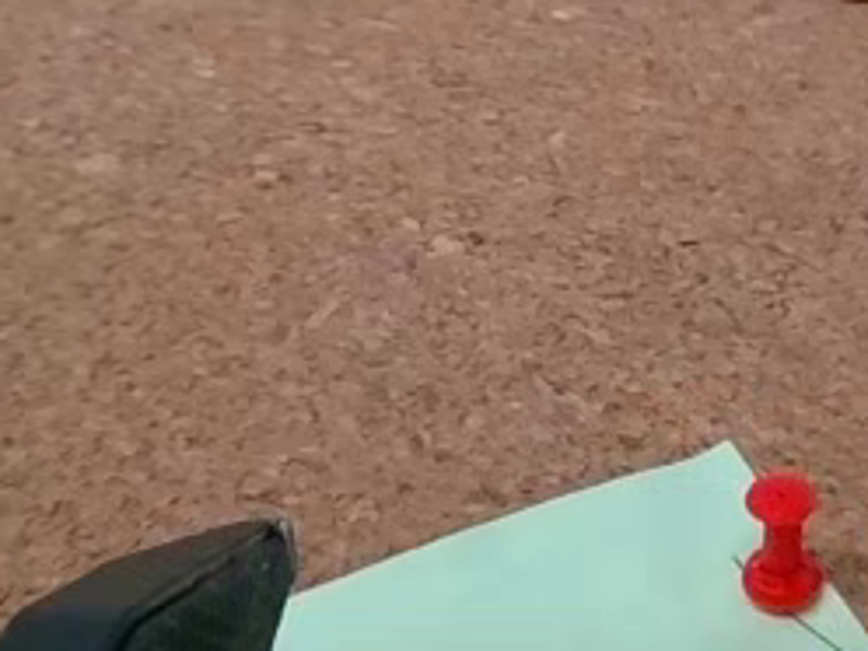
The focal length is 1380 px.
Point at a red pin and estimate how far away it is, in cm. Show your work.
Position in the image: (782, 547)
Endpoints: (784, 470), (784, 614)
Span in the image = 614 - 470 = 144 px
Real span ≈ 1.5 cm
Depth = focal length * real span / span in the image = 1380 * 1.5 / 144 = 14.4 cm
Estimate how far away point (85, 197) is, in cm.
18.8
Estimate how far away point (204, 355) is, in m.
0.166
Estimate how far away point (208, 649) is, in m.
0.085
